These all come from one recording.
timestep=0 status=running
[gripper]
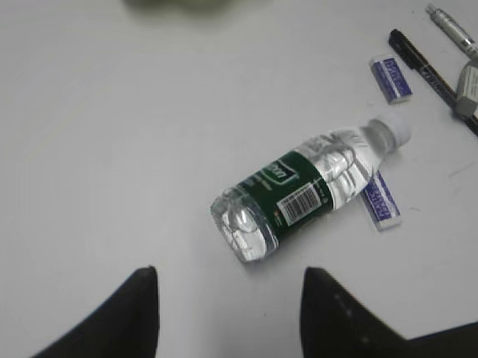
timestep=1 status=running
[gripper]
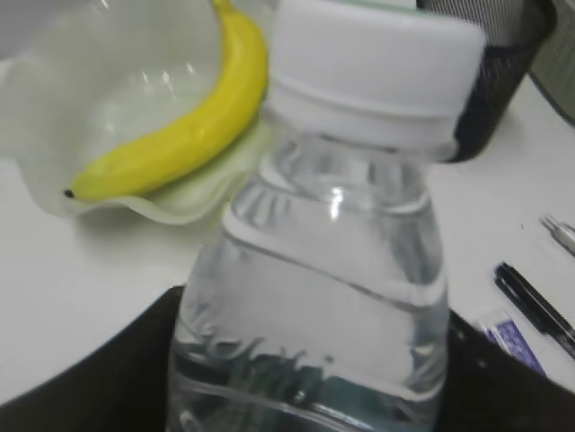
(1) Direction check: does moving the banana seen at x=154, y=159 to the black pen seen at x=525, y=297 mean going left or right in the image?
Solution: right
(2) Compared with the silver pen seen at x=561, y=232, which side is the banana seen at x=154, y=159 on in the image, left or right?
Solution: left
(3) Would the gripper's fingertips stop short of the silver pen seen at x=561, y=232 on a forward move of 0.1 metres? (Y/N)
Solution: Y
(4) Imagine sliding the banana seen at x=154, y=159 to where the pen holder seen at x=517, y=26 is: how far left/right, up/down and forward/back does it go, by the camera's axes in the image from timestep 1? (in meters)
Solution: right 0.228, up 0.082, back 0.007
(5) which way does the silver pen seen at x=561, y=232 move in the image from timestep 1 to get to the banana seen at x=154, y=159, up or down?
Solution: up
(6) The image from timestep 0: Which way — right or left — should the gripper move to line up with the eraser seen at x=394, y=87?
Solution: right
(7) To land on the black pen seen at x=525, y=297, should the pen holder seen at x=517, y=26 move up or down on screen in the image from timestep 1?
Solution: down
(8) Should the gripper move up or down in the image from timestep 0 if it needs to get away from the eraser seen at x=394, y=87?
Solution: down
